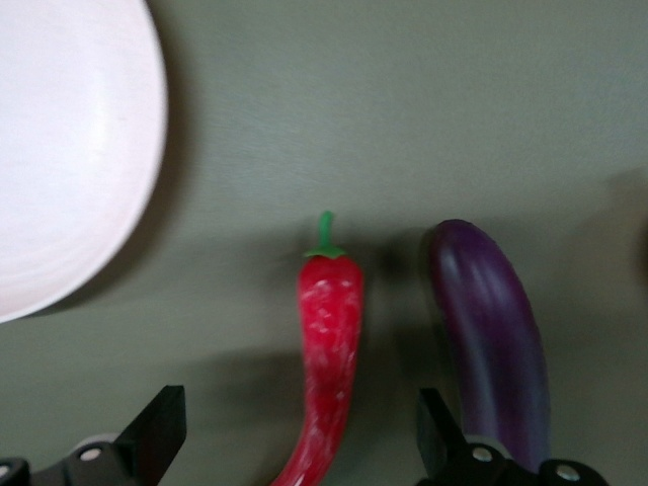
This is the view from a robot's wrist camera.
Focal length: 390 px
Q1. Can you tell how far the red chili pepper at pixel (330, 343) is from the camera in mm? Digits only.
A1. 176

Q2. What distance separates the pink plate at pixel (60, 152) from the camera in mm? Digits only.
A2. 179

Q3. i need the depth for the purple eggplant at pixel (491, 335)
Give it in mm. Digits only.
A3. 172

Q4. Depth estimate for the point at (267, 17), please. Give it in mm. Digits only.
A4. 182

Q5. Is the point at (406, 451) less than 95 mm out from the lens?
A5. no

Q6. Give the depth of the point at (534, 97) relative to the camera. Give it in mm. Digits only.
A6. 191

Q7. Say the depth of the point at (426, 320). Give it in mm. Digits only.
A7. 205

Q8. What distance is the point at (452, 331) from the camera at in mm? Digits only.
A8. 181

